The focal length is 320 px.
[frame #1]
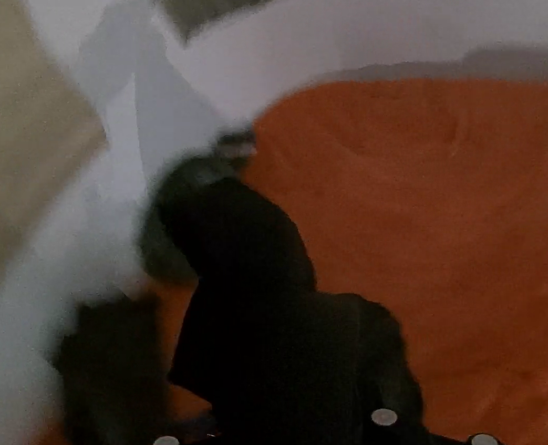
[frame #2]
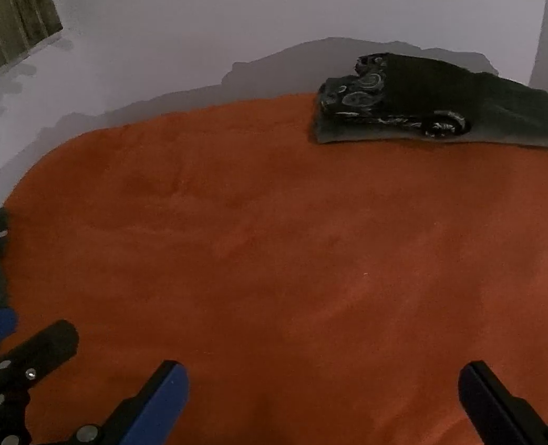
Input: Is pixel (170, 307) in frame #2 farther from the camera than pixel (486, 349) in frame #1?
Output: yes
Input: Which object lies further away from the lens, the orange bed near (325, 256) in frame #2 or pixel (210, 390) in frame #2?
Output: the orange bed near (325, 256) in frame #2
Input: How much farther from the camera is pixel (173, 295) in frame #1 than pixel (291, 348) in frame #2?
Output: 40.5 cm
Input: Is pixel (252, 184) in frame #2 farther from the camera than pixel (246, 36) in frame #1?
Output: no
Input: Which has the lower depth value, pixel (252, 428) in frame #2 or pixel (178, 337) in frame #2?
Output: pixel (252, 428) in frame #2
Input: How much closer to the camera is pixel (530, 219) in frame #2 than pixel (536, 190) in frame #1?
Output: 7.4 cm
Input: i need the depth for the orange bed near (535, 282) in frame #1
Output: 34.5 cm
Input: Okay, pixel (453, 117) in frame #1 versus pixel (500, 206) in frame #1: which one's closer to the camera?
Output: pixel (500, 206) in frame #1
